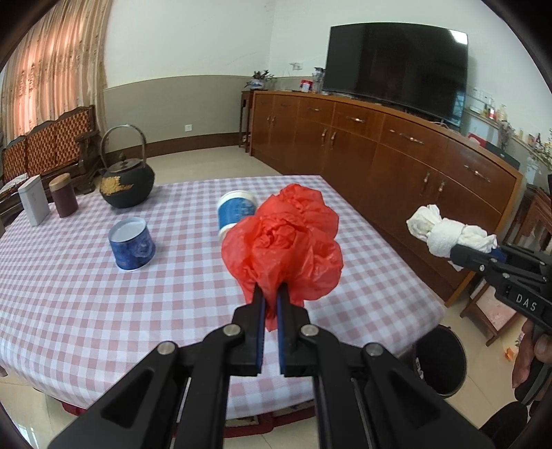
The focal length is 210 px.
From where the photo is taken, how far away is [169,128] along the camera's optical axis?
81.05 inches

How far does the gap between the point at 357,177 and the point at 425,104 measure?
0.672 m

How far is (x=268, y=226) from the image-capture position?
11.8 centimetres

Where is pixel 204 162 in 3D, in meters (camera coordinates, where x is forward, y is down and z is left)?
(1.980, -0.738, 0.667)

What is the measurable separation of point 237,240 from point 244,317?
0.044 m

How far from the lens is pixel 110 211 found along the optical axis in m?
0.393

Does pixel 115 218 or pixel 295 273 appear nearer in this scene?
pixel 295 273

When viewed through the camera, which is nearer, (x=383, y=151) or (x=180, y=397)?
(x=180, y=397)

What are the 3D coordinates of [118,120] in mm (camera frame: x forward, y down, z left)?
(1656, -1304, 1703)

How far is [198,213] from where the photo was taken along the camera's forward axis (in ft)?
1.332

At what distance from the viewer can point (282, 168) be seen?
1.813m

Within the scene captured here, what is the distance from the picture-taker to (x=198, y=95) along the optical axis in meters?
1.969

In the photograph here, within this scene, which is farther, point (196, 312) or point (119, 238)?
point (119, 238)

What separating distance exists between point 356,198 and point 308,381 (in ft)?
3.925

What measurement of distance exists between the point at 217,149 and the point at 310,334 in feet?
8.878

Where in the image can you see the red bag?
[283,249]

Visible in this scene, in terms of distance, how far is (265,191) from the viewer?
1.663ft

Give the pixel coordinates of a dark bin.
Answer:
[440,359]

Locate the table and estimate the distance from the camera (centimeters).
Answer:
(104, 294), 22.4 centimeters

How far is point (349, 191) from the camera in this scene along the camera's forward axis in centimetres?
123.1
